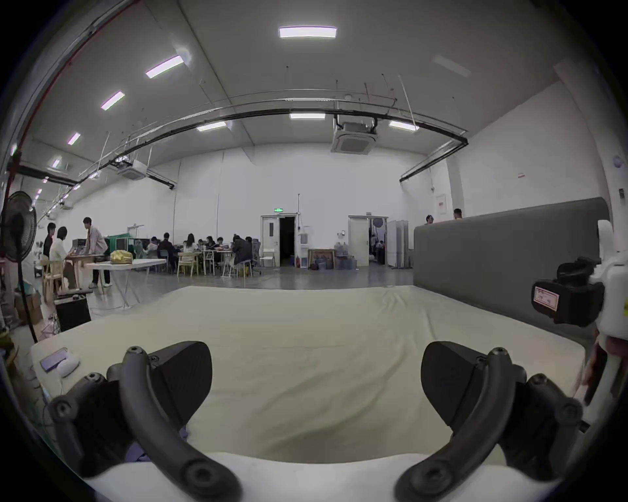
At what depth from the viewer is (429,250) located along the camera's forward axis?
122.6 cm

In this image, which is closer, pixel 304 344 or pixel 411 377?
pixel 411 377

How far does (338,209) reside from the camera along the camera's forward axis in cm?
732.4

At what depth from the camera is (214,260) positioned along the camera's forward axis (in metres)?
5.330

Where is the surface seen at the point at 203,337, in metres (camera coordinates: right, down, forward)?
(-0.422, 0.328, 0.583)

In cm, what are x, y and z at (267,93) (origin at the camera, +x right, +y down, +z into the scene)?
(-134.3, -452.5, 396.6)

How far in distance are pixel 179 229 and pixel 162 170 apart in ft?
11.544

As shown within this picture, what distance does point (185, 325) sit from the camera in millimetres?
661

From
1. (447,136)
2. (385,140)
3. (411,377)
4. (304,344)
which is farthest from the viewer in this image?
(385,140)

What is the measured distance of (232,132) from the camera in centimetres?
491.5

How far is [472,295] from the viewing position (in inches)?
30.64

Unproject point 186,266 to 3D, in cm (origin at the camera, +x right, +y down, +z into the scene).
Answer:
(-394.4, 46.7, 486.5)

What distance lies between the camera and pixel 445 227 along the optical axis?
1.031 meters

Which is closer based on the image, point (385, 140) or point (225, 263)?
point (225, 263)

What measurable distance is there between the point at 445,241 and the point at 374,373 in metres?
1.023

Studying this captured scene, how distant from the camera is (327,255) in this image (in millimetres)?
6875

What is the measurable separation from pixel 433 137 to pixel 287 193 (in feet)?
21.618

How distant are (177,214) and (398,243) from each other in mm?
9505

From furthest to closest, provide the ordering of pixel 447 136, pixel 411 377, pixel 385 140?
pixel 385 140 → pixel 447 136 → pixel 411 377

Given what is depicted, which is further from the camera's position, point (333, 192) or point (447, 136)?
point (333, 192)

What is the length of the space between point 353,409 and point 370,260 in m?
8.144

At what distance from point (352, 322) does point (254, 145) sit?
27.712ft

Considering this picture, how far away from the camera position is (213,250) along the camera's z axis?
15.952 ft
